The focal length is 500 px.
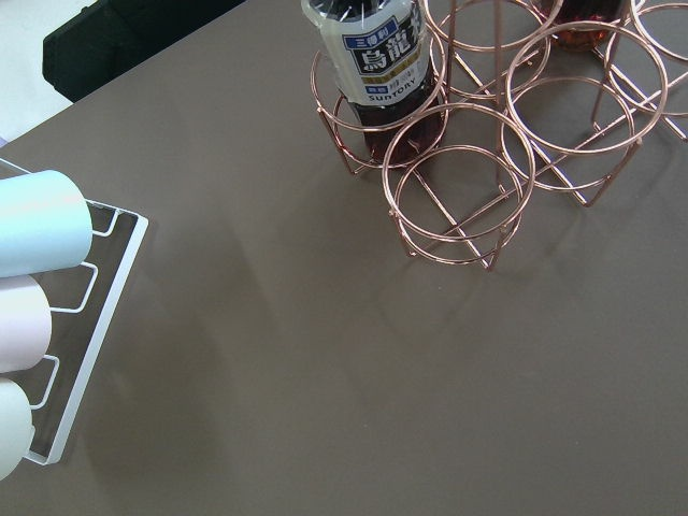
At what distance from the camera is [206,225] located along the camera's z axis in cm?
44.9

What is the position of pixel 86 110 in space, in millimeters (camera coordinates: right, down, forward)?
(-263, -154, 509)

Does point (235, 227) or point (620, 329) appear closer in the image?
point (620, 329)

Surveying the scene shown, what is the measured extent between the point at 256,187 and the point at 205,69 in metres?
0.14

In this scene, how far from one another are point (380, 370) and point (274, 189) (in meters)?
0.18

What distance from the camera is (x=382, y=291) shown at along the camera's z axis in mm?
401

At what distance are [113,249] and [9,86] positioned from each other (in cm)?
40.3

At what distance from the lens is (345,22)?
9.97 inches

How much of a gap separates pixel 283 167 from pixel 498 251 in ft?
0.66

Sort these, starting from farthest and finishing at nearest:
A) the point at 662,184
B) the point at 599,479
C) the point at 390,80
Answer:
the point at 662,184 > the point at 599,479 > the point at 390,80

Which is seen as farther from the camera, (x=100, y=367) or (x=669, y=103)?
(x=100, y=367)

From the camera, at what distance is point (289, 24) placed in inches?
18.90

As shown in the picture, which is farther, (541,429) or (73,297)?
(73,297)

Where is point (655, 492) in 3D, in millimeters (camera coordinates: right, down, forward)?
(207, 154, 330)

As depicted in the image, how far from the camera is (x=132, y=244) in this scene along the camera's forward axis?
45.2cm

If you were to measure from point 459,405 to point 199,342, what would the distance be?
0.22 metres

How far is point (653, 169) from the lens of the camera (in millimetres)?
378

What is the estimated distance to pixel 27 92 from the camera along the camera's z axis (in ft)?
2.19

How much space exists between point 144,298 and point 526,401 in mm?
327

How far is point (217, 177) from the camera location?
458 millimetres

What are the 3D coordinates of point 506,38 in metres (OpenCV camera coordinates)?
(0.139, -0.191, 0.428)

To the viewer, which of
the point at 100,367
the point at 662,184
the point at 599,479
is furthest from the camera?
the point at 100,367

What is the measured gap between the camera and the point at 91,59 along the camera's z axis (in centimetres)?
51.3
